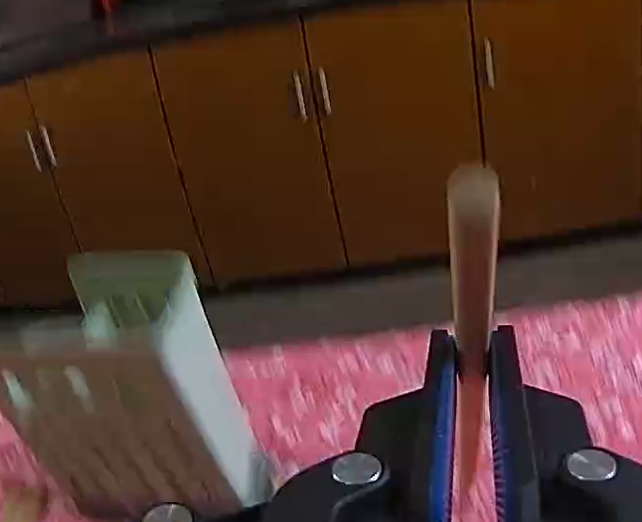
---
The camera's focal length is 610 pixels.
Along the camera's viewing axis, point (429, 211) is 1.47 meters out.
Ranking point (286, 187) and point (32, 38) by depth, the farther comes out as point (32, 38).
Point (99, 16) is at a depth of 1.74 meters.
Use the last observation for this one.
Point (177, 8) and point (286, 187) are 0.56 meters apart.
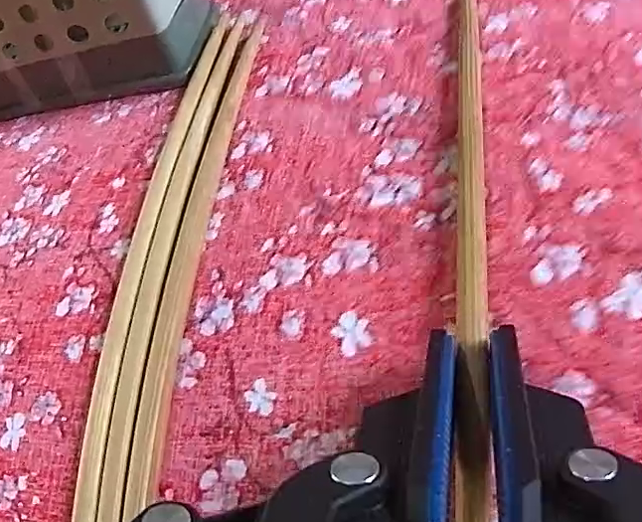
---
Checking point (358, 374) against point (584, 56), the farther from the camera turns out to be point (584, 56).
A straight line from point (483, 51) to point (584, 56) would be 0.03 meters long.
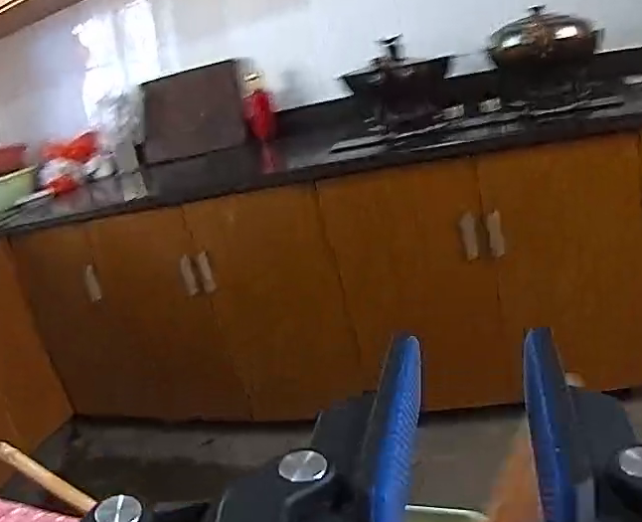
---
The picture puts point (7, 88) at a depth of 2.35 meters.
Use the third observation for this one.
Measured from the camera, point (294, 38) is 1.87 meters away.
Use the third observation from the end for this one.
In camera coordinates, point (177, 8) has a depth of 1.48 meters.
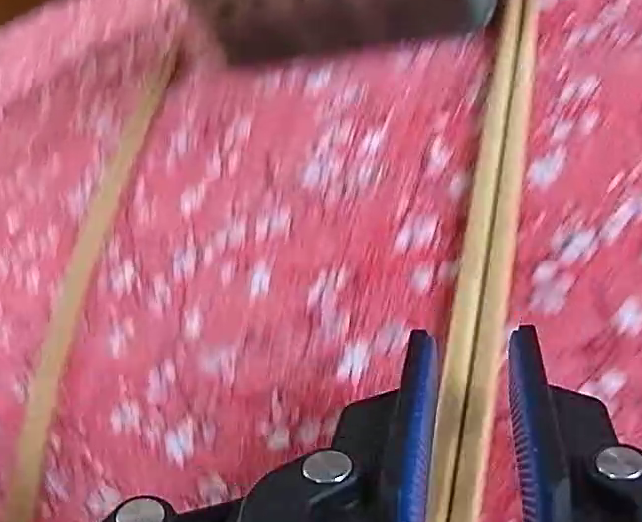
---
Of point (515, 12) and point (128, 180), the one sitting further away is point (128, 180).
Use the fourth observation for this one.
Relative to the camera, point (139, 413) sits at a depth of 0.18 meters.
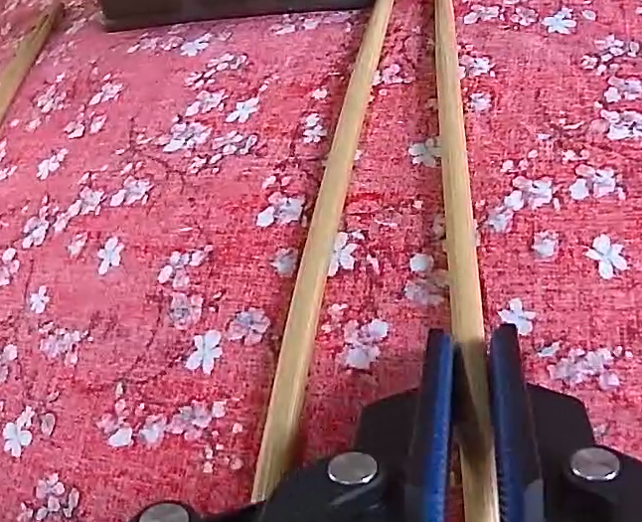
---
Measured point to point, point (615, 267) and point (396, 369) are 0.05 meters apart.
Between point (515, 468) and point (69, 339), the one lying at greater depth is point (69, 339).
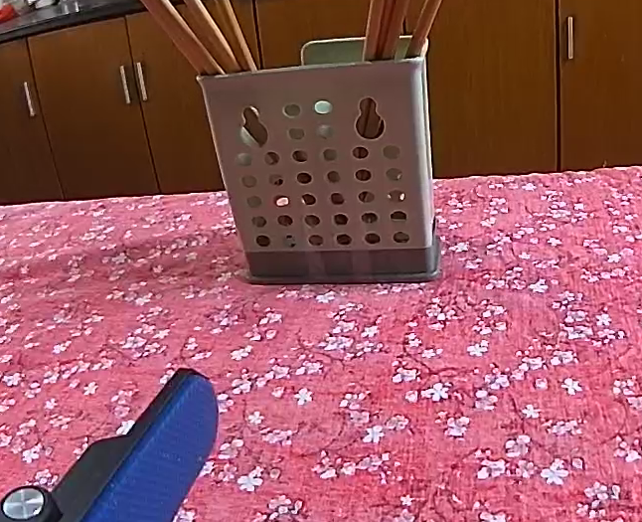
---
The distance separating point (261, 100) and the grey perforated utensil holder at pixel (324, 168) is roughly 0.05 meters.
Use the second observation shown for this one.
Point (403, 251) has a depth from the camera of 0.15 meters.
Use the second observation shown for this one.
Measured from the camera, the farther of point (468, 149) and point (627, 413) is point (468, 149).
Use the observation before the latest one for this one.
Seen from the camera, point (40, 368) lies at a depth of 0.15 meters.
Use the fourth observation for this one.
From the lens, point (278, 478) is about 0.08 meters away.
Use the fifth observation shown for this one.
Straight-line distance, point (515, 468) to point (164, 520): 0.05 meters.
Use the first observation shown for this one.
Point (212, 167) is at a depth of 1.46 meters.
